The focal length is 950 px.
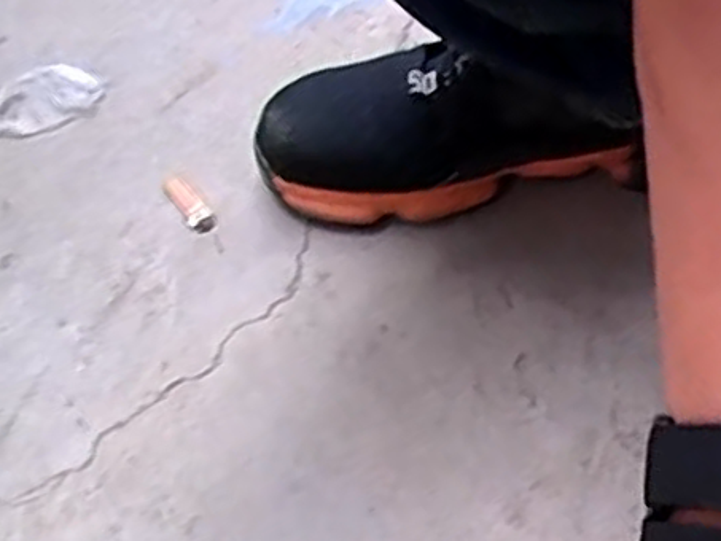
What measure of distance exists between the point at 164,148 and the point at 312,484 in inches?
9.71

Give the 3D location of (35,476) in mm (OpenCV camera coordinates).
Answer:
(-162, 103, 469)

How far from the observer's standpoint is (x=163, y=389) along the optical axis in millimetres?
495

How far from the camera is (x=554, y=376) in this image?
49.2 centimetres

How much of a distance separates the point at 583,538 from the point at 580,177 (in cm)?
21.5

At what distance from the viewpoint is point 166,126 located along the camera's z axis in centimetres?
61.2

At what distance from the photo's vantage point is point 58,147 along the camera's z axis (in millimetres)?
601

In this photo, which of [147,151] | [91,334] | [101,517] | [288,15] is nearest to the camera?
[101,517]

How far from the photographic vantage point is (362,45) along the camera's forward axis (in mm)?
658

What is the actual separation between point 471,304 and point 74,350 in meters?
0.22

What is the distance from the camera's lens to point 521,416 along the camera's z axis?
0.48 metres

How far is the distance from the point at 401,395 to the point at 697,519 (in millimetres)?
258

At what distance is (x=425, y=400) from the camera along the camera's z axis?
1.591 ft

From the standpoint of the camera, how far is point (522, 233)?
0.55 meters

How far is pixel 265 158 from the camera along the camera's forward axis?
52.8 cm

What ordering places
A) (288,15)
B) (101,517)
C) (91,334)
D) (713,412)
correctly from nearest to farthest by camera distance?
(713,412) < (101,517) < (91,334) < (288,15)

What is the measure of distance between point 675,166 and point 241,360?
0.954 feet

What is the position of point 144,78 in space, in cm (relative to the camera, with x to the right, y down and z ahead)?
(-14.6, -12.9, 63.8)

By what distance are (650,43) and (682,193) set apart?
0.04 m

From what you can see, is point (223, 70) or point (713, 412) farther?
point (223, 70)

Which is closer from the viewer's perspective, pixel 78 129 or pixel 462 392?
pixel 462 392

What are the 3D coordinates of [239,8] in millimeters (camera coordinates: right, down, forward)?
(-88, -190, 688)

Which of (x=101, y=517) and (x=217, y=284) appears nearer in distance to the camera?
(x=101, y=517)
